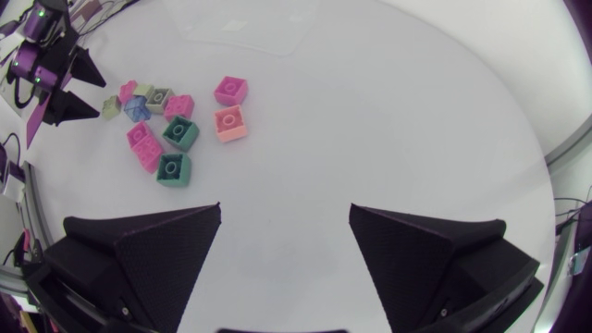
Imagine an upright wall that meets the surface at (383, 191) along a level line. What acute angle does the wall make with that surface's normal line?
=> 0°
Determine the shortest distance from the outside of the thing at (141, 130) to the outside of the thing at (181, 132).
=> 1.9 cm
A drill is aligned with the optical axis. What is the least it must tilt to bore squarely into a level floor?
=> 23°
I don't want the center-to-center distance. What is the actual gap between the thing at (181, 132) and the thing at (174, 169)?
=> 0.9 cm
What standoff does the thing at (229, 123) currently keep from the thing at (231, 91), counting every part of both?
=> 1.2 cm
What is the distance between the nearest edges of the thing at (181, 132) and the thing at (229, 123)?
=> 2.3 cm
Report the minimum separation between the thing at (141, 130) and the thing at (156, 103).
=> 2.3 cm
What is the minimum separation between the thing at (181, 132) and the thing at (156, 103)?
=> 3.1 cm
